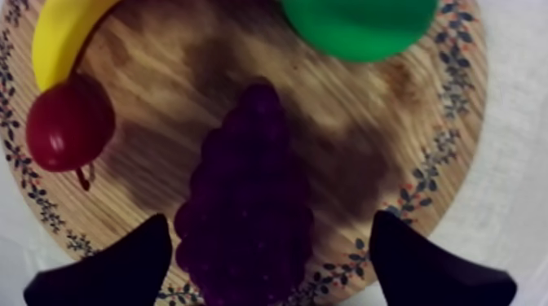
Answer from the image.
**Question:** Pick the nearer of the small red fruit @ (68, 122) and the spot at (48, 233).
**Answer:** The small red fruit @ (68, 122) is in front.

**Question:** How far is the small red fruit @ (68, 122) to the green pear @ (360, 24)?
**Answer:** Around 13.2 centimetres.

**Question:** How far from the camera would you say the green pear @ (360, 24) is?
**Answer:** I'd say 10.0 centimetres.

